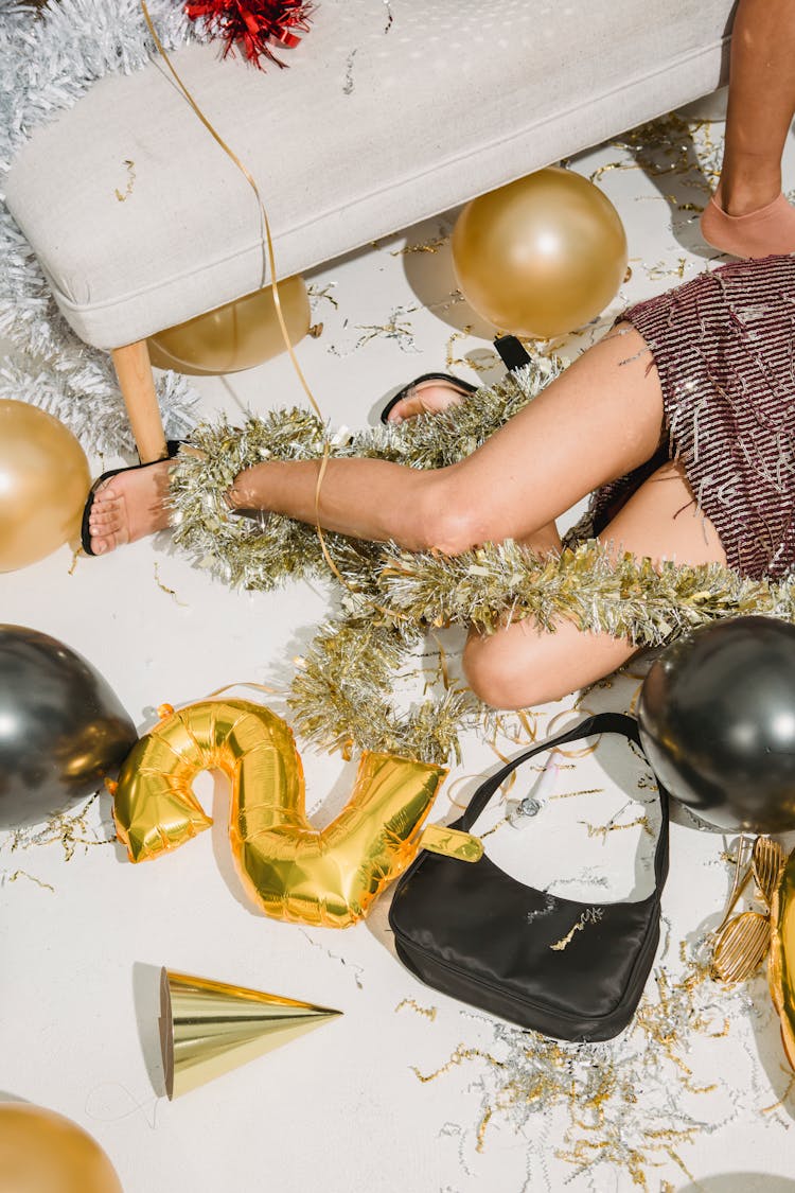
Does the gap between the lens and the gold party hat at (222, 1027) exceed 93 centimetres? yes
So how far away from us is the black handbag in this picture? approximately 152 centimetres
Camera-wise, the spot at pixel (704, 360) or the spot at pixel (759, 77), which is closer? the spot at pixel (704, 360)
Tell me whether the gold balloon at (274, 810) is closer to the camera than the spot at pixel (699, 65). yes
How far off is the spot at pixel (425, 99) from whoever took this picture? approximately 176 centimetres
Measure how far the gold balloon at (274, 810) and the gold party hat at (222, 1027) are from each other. approximately 21 centimetres
